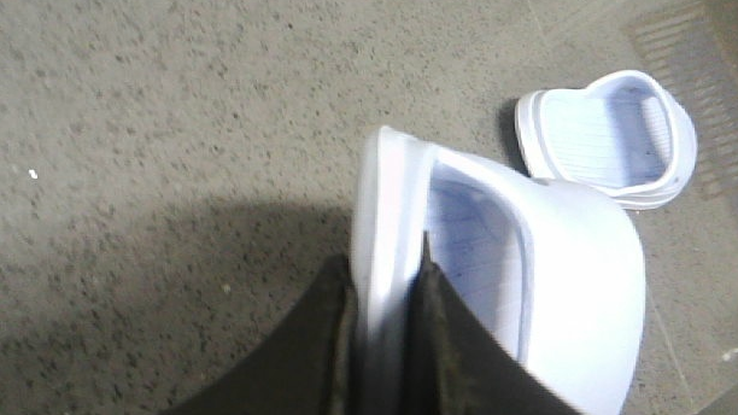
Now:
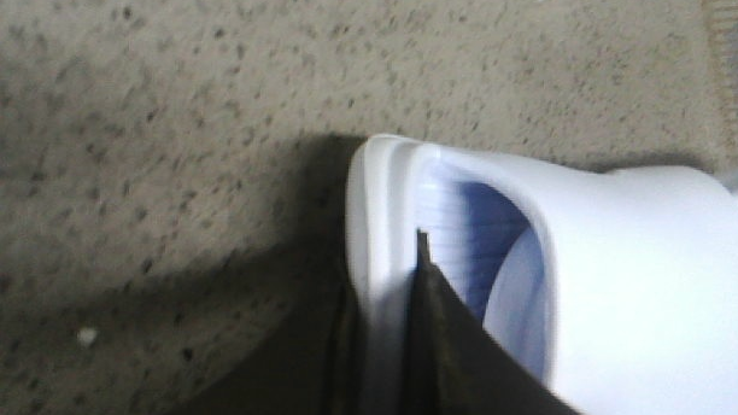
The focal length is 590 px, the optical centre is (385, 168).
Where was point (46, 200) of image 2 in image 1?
[200, 233]
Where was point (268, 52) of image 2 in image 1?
[282, 150]
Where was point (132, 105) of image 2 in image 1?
[226, 187]
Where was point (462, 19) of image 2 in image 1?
[387, 111]
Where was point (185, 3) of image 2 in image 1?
[239, 135]
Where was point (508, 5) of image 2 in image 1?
[415, 96]
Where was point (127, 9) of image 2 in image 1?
[215, 143]
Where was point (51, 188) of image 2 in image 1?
[201, 228]
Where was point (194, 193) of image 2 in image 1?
[260, 223]
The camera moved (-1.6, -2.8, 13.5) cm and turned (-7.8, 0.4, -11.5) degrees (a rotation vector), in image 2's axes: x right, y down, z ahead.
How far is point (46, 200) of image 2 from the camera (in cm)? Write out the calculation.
In image 1: (200, 233)
Lens distortion: small
Without the rotation = (200, 233) rotated by (7.8, -0.4, 11.5) degrees = (195, 114)
Parallax in x = 195 − 46 = 149 px
Pixels from centre = 195 − 385 = -190 px
Depth = (focal length × move right − pixels from centre × move ahead) / parallax = (590 × (-1.6) − (-190) × 13.5) / 149 = (-944 − (-2565)) / 149 = 1621 / 149 = 10.9 cm
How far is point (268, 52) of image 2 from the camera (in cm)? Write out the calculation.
In image 1: (282, 150)
Lens distortion: small
Without the rotation = (282, 150) rotated by (7.8, -0.4, 11.5) degrees = (290, 48)
Parallax in x = 290 − 268 = 22 px
Pixels from centre = 290 − 385 = -95 px
Depth = (focal length × move right − pixels from centre × move ahead) / parallax = (590 × (-1.6) − (-95) × 13.5) / 22 = (-944 − (-1282.5)) / 22 = 338.5 / 22 = 15.4 cm
